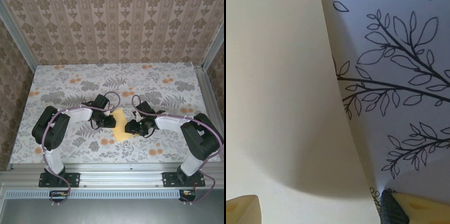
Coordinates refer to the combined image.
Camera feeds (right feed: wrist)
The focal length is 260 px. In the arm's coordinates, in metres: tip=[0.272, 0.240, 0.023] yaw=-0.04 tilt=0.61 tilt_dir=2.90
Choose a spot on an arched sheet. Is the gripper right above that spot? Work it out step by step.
Arched sheet: pixel (257, 79)
Spot straight below the gripper: (337, 190)
Offset right in the picture: about -0.038 m
Offset up in the picture: about 0.040 m
Picture right, in the arm's axes = (cos(yaw), sin(yaw)) = (cos(-0.04), sin(-0.04)) = (0.999, -0.040)
Picture up, in the arm's axes = (-sin(yaw), cos(yaw)) = (0.040, 0.999)
Move = offset right * picture right + offset up * picture up = -0.038 * (0.999, -0.040) + 0.040 * (0.040, 0.999) = (-0.036, 0.041) m
Target = tip + move = (0.272, 0.240) + (-0.036, 0.041) = (0.236, 0.281) m
Length of the move = sqrt((-0.036)^2 + 0.041^2) = 0.055 m
Lined up (within 0.02 m)? 0.055 >= 0.02, so no
